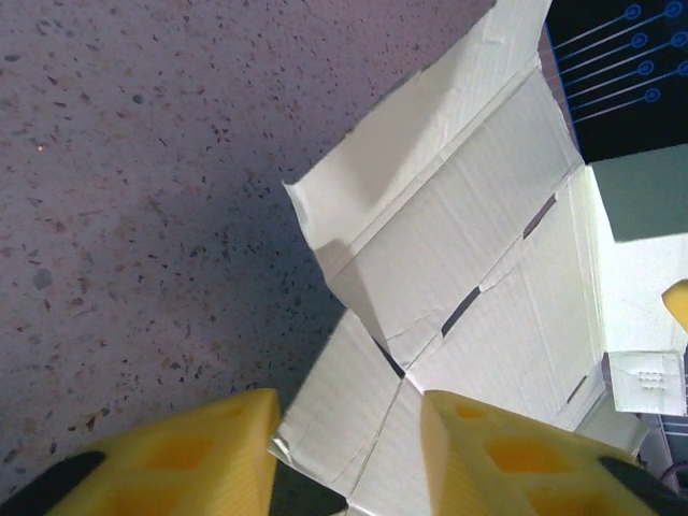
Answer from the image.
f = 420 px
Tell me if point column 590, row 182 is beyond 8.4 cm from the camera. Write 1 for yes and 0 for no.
1
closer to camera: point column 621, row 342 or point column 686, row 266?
Point column 686, row 266
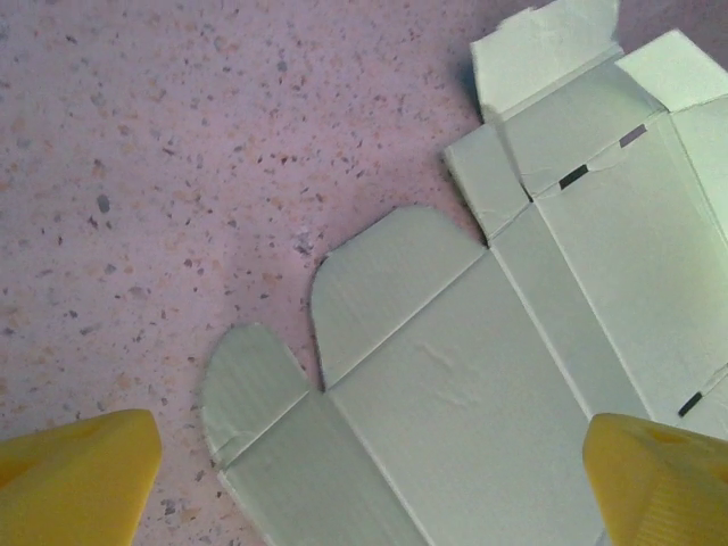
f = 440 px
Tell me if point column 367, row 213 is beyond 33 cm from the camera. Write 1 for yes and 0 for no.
0
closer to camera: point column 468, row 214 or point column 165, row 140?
Point column 165, row 140
